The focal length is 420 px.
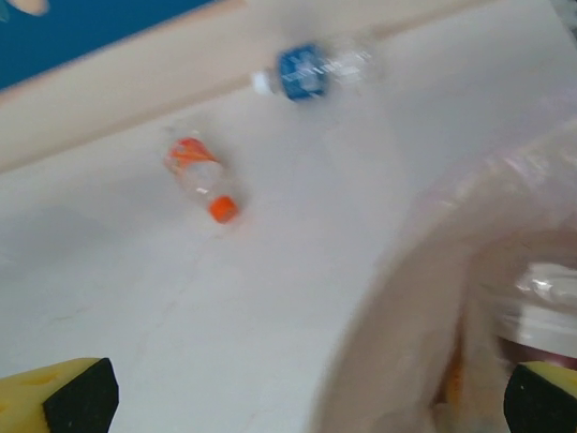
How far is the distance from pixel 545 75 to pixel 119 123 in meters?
0.59

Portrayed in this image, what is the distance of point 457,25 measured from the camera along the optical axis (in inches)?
20.70

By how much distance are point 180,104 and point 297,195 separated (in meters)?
0.26

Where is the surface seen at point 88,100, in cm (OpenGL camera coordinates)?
(-29.0, 16.9, -62.5)

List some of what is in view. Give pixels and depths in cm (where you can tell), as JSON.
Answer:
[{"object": "orange-labelled bottle", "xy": [194, 169], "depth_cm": 50.9}, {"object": "blue panel", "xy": [93, 4], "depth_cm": 49.9}, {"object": "pale bench", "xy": [179, 327], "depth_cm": 48.8}, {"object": "blue-labelled bottle", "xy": [312, 69], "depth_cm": 50.6}, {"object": "beige back wall", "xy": [126, 101], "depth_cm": 63.3}, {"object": "bin", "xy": [425, 283]}]

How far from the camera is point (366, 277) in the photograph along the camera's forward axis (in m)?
0.43

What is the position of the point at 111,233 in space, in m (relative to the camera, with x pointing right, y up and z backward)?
(-0.245, -0.023, -0.591)

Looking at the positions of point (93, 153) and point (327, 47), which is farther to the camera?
point (93, 153)

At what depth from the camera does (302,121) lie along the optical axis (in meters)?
0.55

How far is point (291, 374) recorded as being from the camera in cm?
41.9

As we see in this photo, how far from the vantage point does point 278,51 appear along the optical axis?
57.7 cm

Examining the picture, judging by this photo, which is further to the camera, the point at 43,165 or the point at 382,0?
the point at 43,165

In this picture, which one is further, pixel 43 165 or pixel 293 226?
pixel 43 165

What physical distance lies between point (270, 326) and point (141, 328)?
0.556ft

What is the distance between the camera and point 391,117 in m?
0.50

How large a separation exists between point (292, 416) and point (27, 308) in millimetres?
418

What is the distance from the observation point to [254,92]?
60.5 cm

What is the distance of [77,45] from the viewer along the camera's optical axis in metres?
0.54
